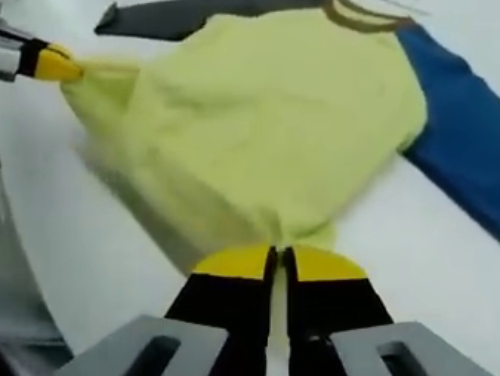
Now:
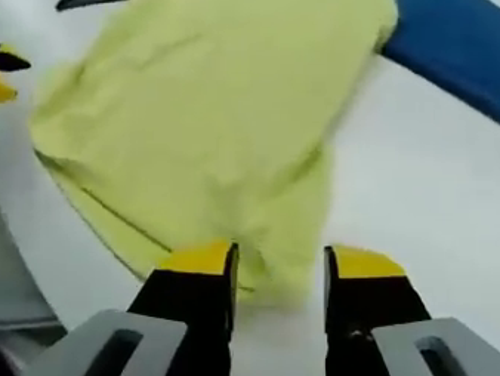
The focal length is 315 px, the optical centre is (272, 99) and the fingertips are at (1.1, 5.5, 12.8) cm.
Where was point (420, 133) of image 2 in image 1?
[423, 236]
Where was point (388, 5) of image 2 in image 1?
[419, 105]
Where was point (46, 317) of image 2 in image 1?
[52, 337]
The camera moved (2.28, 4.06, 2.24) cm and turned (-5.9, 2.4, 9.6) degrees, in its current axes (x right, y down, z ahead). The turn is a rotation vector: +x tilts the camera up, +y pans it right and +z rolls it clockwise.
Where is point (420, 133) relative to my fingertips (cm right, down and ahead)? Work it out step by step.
Match in image 1: (423, 236)
Lens distortion: too large to triangulate
Depth by eye: about 19.8 cm
Right of the camera: about 10.2 cm
Down from the camera: about 2.4 cm
Offset = (right, down, depth) - fingertips = (10.2, 2.4, 19.8) - (1.1, 5.5, 12.8) = (9.1, -3.1, 7.0) cm
Would the fingertips close on that exact spot? no
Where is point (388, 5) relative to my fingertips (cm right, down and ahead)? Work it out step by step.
Match in image 1: (419, 105)
Lens distortion: too large to triangulate
Depth by eye: about 26.3 cm
Right of the camera: about 10.5 cm
Down from the camera: about -8.5 cm
Offset = (right, down, depth) - fingertips = (10.5, -8.5, 26.3) - (1.1, 5.5, 12.8) = (9.4, -14.0, 13.5) cm
Would the fingertips close on that exact spot? no
